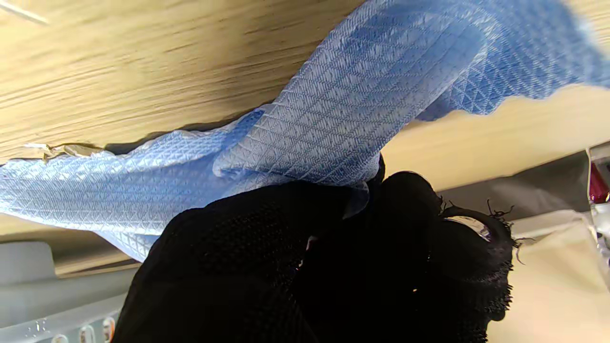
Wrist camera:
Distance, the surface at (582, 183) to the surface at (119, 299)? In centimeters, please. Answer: 74.0 cm
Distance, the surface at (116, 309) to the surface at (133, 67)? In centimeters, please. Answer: 23.0 cm
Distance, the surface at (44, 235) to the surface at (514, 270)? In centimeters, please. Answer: 67.0 cm
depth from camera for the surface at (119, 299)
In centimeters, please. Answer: 22.1 cm
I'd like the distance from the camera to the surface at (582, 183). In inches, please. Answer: 18.9 in
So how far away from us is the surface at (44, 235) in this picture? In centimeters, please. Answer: 18.4 cm
